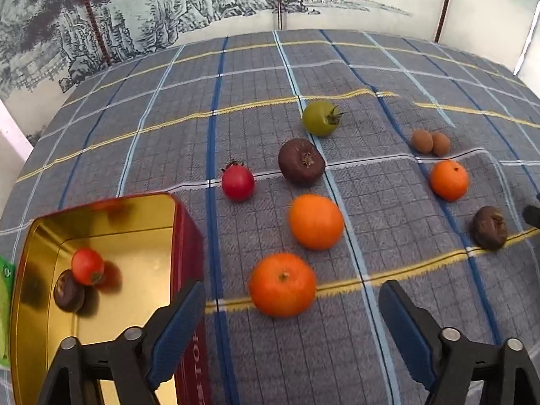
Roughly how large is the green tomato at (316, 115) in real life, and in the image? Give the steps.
Real span: about 3.6 cm
Edges: (304, 110), (337, 126)
Span in pixels = sqrt((337 - 304)^2 + (126 - 110)^2) = 37 px
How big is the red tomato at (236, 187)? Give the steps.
Real span: about 3.0 cm
Edges: (233, 200), (242, 164)
Span in pixels = sqrt((242 - 233)^2 + (200 - 164)^2) = 37 px
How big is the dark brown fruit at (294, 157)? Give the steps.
Real span: about 4.0 cm
Edges: (282, 145), (317, 179)
Span in pixels = sqrt((317 - 282)^2 + (179 - 145)^2) = 49 px
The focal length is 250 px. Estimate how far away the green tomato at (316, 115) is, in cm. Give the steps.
Distance = focal length * real span / span in pixels = 250 * 3.6 / 37 = 24.3 cm
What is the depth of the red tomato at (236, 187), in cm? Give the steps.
Distance = focal length * real span / span in pixels = 250 * 3.0 / 37 = 20.3 cm
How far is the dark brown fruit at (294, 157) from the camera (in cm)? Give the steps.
Distance = focal length * real span / span in pixels = 250 * 4.0 / 49 = 20.4 cm
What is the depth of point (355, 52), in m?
0.380
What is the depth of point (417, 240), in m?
0.185
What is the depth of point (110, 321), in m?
0.149
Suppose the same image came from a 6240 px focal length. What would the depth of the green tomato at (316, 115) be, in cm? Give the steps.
Distance = focal length * real span / span in pixels = 6240 * 3.6 / 37 = 607.1 cm
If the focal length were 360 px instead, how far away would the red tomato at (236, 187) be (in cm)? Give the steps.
Distance = focal length * real span / span in pixels = 360 * 3.0 / 37 = 29.2 cm
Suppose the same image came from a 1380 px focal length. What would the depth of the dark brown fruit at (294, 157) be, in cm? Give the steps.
Distance = focal length * real span / span in pixels = 1380 * 4.0 / 49 = 112.7 cm
